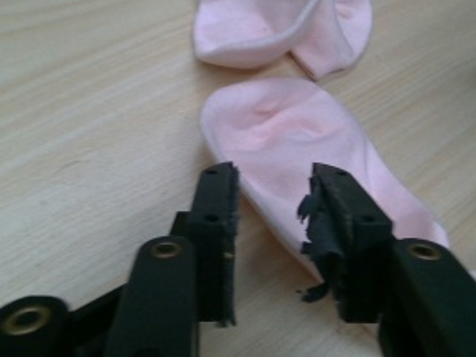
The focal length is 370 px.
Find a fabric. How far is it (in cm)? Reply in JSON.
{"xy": [269, 15], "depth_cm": 18.4}
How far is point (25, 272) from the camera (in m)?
0.115
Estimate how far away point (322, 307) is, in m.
0.124
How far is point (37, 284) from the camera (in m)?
0.114
